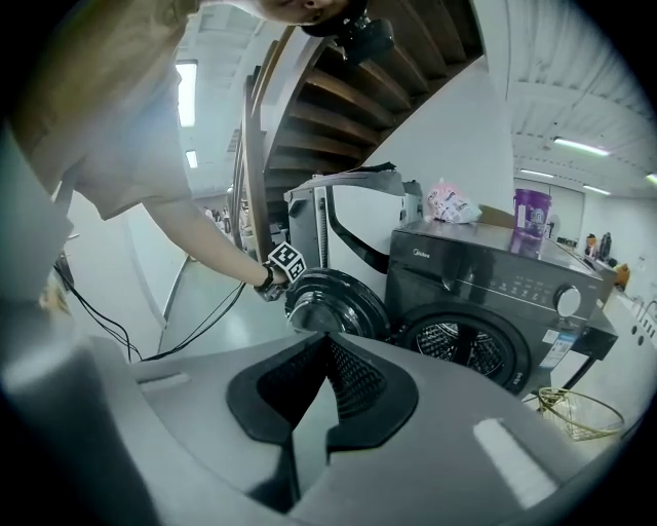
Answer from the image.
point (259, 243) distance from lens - 147.5cm.
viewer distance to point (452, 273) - 32.1cm.
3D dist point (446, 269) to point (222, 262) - 51.7cm.
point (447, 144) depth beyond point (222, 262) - 80.8cm.
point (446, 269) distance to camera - 33.2cm.
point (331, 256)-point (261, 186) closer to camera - Point (331, 256).
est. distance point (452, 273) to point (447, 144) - 160.9cm.
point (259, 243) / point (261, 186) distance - 56.1cm.
